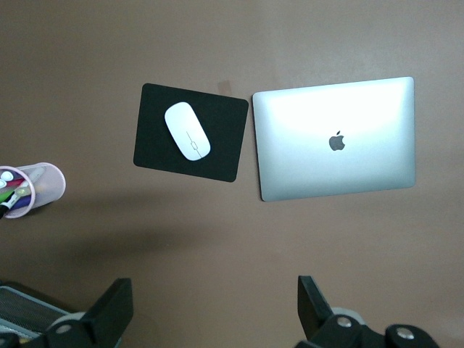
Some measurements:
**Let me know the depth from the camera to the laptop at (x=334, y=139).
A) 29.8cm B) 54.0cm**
B

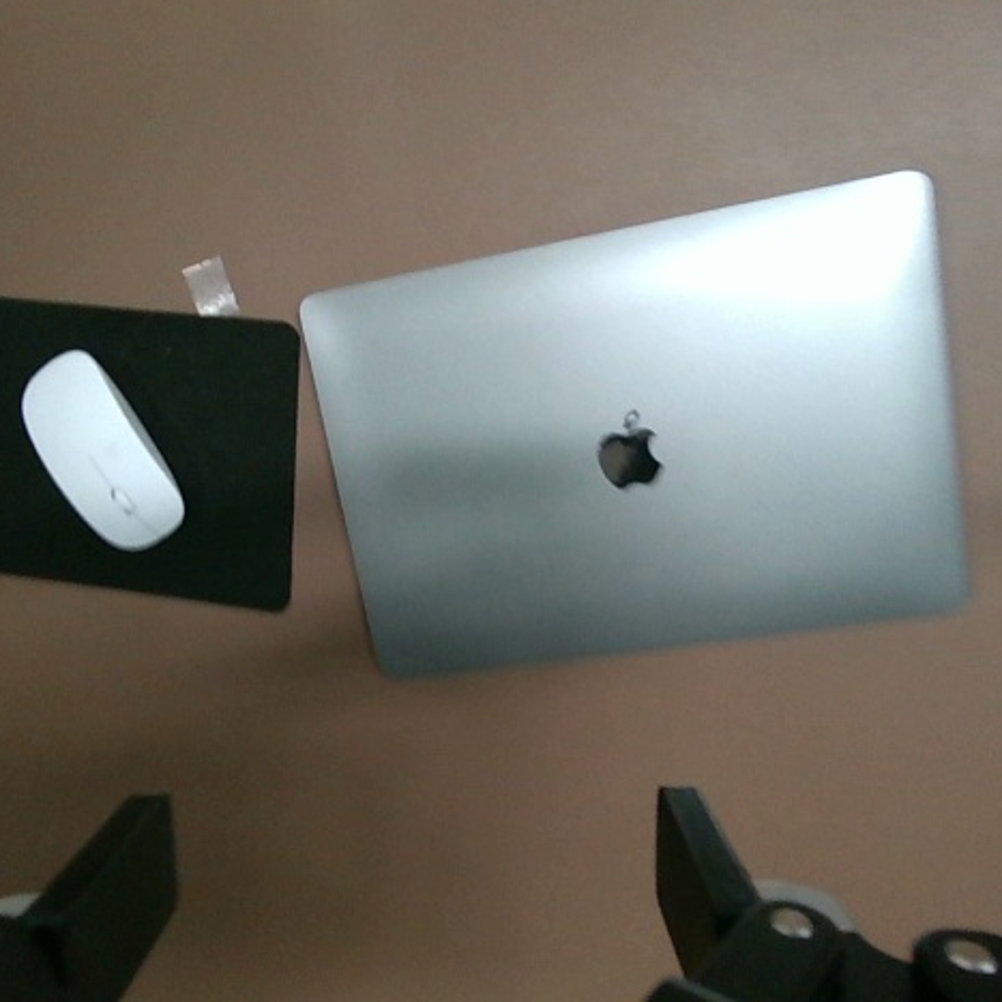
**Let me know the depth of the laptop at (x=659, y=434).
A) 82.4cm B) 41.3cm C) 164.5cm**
B

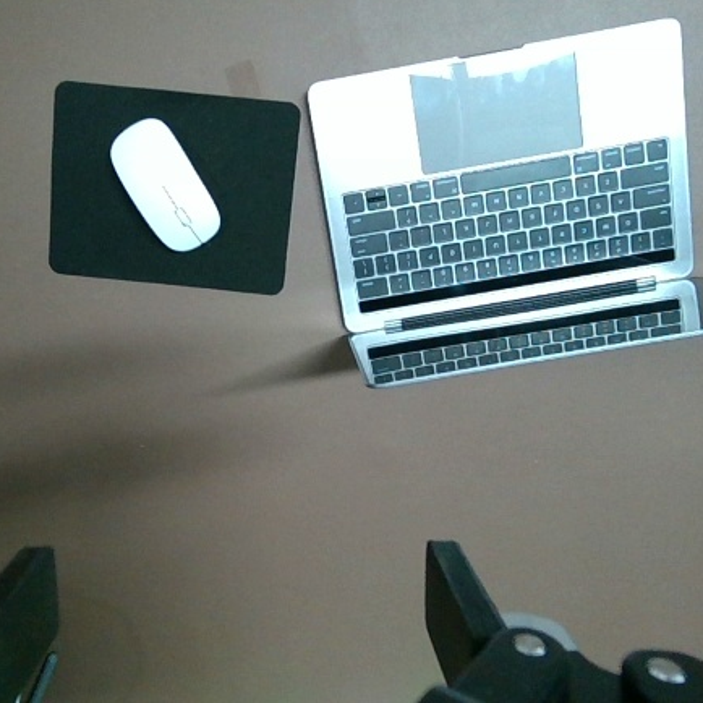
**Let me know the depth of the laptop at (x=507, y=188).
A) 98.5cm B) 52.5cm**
B

